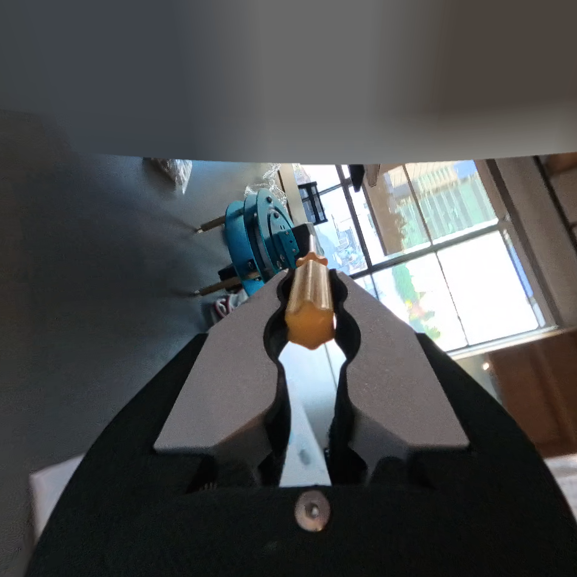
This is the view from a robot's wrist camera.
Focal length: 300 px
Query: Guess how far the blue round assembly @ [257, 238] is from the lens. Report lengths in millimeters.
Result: about 247 millimeters
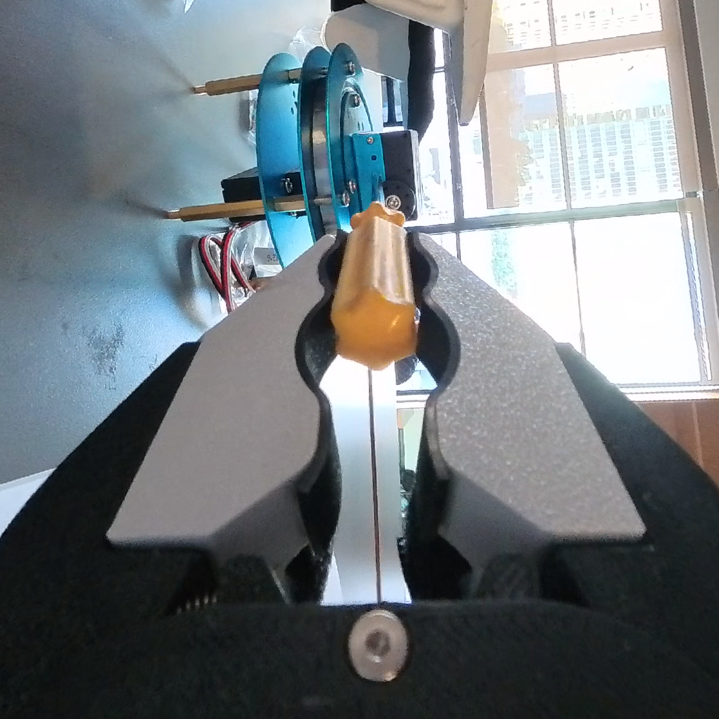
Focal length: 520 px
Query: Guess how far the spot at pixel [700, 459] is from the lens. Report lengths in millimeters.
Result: about 2905 millimeters
